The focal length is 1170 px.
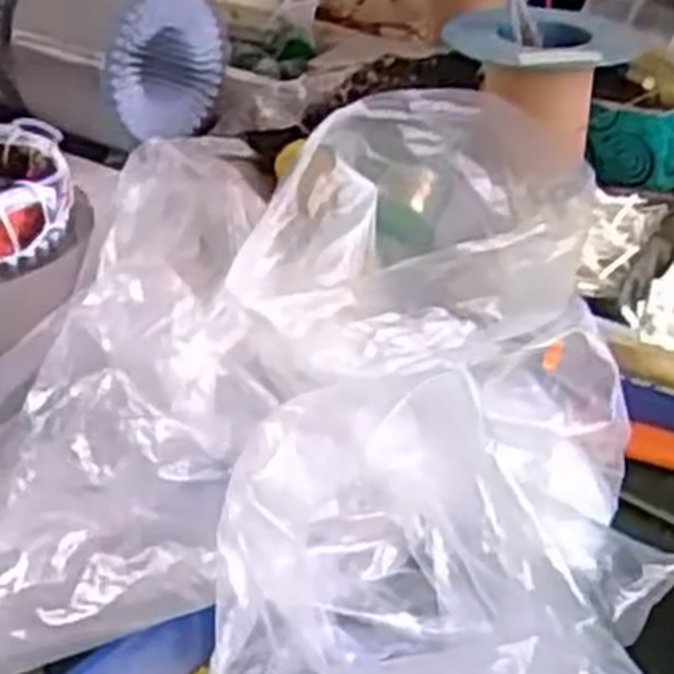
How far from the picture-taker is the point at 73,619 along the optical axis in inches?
18.13

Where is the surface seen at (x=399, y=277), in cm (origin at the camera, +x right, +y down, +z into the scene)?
(3.1, -2.9, 57.5)

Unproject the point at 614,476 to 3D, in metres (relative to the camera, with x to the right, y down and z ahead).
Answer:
(0.159, 0.079, 0.656)

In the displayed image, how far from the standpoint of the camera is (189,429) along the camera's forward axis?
0.486 meters

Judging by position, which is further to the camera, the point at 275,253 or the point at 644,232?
the point at 644,232

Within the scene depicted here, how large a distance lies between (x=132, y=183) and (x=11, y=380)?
0.615 feet

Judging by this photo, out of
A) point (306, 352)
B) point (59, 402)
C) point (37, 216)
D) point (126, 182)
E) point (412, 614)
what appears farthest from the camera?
point (126, 182)

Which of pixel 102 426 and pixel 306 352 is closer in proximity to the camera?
pixel 102 426

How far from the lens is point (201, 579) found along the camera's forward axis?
0.492 metres

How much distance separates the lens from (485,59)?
2.979 ft

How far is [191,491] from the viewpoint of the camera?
48.1 cm

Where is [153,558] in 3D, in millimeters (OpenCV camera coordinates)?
(-75, 91, 479)

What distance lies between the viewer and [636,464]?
0.678m

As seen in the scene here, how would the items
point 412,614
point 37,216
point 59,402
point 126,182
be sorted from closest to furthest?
point 59,402 < point 412,614 < point 37,216 < point 126,182

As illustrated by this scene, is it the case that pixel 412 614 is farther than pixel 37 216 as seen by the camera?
No

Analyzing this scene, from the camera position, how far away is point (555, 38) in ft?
3.065

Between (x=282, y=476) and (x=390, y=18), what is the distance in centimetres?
95.3

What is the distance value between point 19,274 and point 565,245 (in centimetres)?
28.3

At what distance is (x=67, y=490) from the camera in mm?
459

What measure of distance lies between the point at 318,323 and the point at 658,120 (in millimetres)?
535

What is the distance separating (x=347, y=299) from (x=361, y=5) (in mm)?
868

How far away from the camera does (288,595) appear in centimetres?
48.0

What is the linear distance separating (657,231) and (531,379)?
0.655 ft
